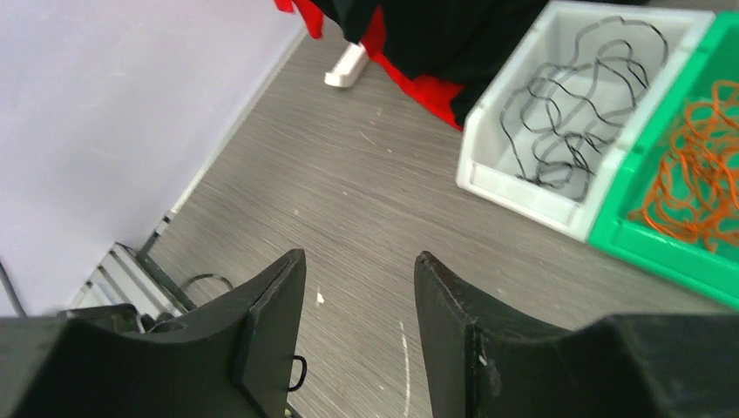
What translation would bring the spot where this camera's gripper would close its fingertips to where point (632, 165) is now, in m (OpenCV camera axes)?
(0.181, -0.050, 0.099)

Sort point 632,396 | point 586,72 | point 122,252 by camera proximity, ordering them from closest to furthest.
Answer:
point 632,396, point 586,72, point 122,252

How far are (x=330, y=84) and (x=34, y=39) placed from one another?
14.63 inches

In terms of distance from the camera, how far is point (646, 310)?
275mm

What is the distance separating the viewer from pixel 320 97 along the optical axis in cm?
55.4

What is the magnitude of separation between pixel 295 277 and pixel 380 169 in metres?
0.331

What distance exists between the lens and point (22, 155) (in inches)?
19.53

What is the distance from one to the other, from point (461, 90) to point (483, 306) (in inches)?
14.82

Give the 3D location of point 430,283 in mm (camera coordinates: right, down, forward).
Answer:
(19, 20, 110)

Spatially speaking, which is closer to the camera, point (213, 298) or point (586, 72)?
point (586, 72)

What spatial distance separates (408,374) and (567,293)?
150 mm

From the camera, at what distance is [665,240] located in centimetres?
25.0

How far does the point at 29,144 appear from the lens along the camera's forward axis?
1.635ft

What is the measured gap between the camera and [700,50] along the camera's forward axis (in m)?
0.261

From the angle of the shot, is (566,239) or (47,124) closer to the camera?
(566,239)

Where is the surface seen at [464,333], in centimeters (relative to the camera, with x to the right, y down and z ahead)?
(1.9, 2.3, 7.3)

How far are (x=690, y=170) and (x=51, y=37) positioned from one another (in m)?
0.706

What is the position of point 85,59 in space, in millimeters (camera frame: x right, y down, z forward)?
(-382, -211, 510)

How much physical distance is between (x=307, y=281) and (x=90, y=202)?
0.403 m

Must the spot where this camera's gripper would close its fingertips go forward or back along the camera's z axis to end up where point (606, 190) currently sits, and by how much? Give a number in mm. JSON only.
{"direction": "forward", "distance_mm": 113}

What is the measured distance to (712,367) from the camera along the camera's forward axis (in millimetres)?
32

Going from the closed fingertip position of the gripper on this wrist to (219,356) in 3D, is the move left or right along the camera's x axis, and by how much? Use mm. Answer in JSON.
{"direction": "left", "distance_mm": 21}

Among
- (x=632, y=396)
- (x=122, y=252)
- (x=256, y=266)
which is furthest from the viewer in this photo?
(x=122, y=252)

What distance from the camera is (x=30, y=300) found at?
0.562m

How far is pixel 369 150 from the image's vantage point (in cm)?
46.6

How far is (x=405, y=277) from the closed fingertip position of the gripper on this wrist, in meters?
0.231
